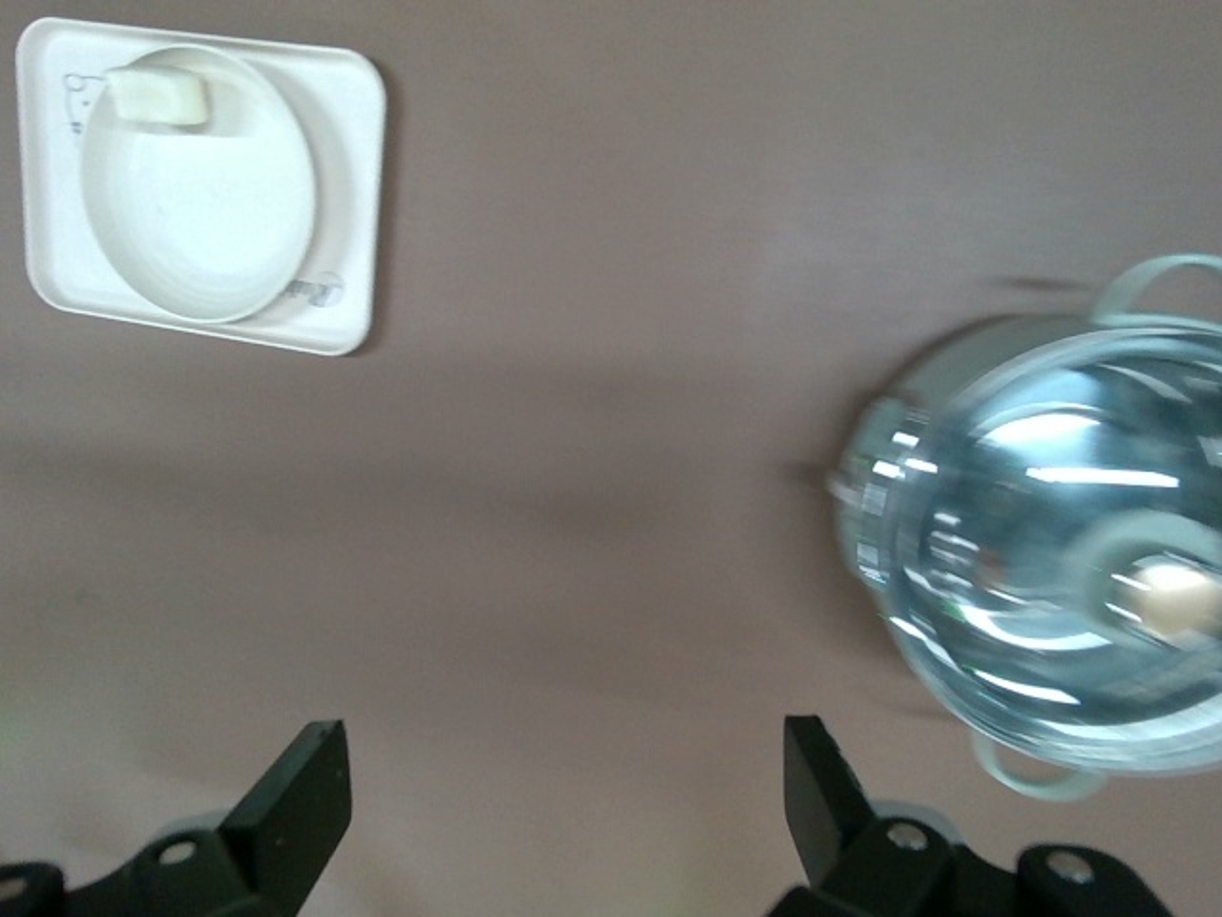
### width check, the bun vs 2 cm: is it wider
yep

